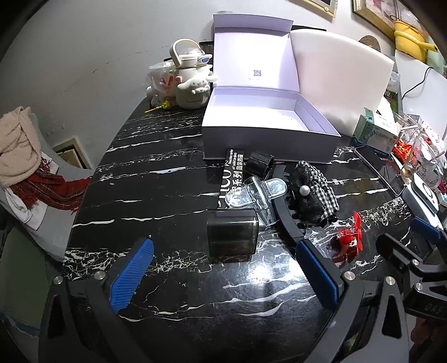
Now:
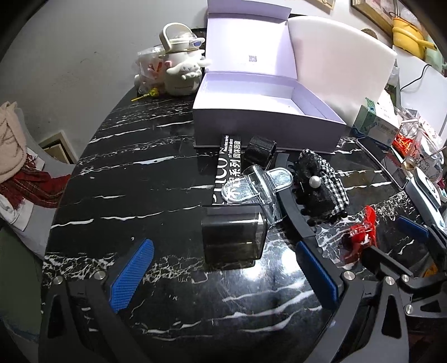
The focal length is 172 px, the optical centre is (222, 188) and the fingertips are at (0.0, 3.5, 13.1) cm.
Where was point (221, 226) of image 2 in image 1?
[223, 226]
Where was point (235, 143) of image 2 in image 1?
[238, 156]
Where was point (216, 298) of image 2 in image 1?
[217, 285]
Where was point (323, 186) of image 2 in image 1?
[313, 194]
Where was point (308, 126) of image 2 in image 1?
[306, 139]
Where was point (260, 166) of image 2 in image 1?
[258, 177]
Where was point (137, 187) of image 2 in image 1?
[153, 193]
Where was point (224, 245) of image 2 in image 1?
[226, 242]
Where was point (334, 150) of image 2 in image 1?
[330, 160]
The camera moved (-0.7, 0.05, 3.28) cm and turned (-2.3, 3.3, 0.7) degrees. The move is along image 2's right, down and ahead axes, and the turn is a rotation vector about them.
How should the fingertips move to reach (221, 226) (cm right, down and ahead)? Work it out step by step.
Same point in image 1: (223, 226)
Lens distortion: small
Corrected for the turn = (223, 226) rotated by (2.3, -3.3, -0.7) degrees = (214, 219)
Disparity in x = 214 - 221 = -7 px, too small to triangulate
Depth: about 10.7 cm
Right of the camera = (x - centre x) * depth / focal length = (221 - 222) * 10.7 / 172 = -0.1 cm
Down from the camera = (y - centre y) * depth / focal length = (226 - 188) * 10.7 / 172 = 2.4 cm
From the fingertips = (right, down, depth) - fingertips = (-0.1, 2.4, 10.7) - (0.0, 3.5, 13.1) = (-0.1, -1.1, -2.4) cm
Between the fingers? maybe
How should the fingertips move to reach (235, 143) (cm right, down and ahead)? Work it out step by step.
Same point in image 1: (238, 156)
Lens distortion: small
Corrected for the turn = (238, 156) rotated by (2.3, -3.3, -0.7) degrees = (228, 149)
Disparity in x = 228 - 235 = -7 px, too small to triangulate
Depth: about 20.4 cm
Right of the camera: about 1.5 cm
Down from the camera: about -5.6 cm
From the fingertips = (right, down, depth) - fingertips = (1.5, -5.6, 20.4) - (0.0, 3.5, 13.1) = (1.5, -9.1, 7.3) cm
Between the fingers? no
